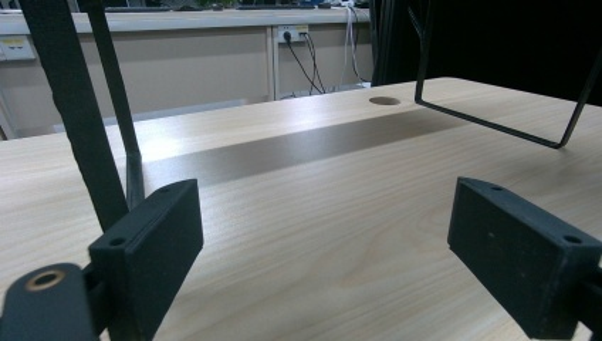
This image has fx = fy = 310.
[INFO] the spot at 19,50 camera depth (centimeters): 98
